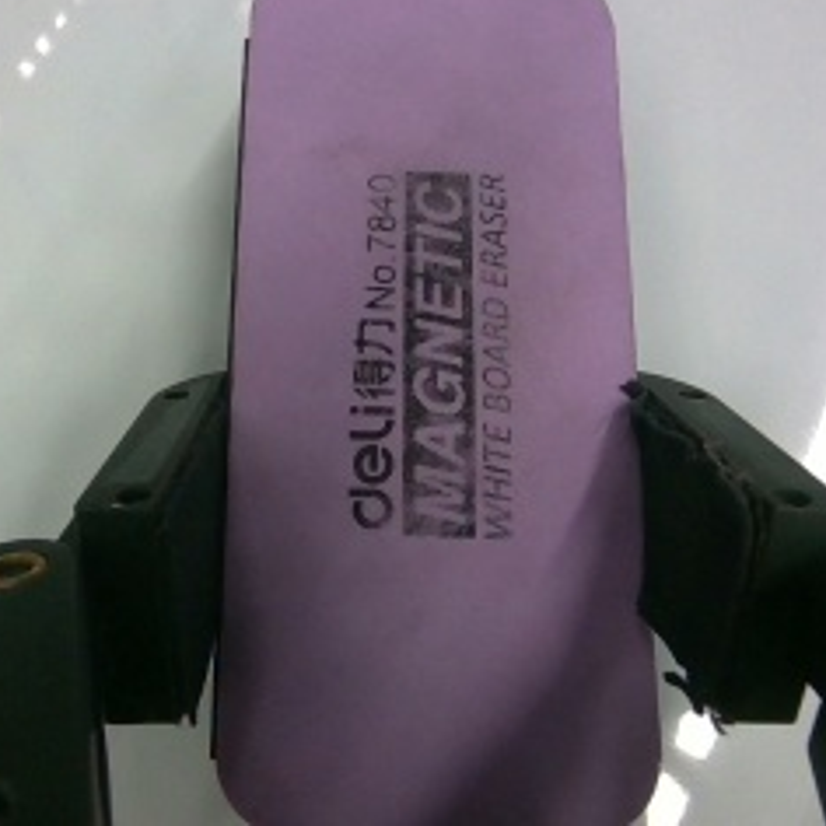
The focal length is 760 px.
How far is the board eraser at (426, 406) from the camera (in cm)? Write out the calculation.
True span ≈ 4.2 cm
Edge pixels: (232, 406), (624, 406)
Span in the image = 624 - 232 = 392 px
Depth = focal length · true span / span in the image = 760 · 4.2 / 392 = 8.1 cm
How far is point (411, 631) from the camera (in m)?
0.08
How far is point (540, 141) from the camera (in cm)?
8.8
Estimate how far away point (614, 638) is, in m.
0.08
